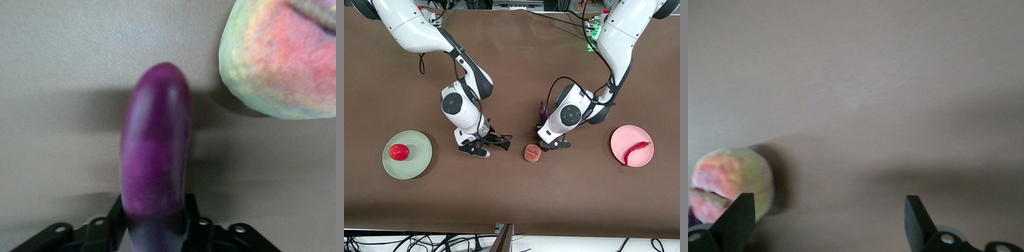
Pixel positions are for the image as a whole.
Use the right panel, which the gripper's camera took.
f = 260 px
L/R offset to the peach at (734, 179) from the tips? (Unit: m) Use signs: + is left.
0.088
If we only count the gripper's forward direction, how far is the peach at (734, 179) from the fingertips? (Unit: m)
0.059
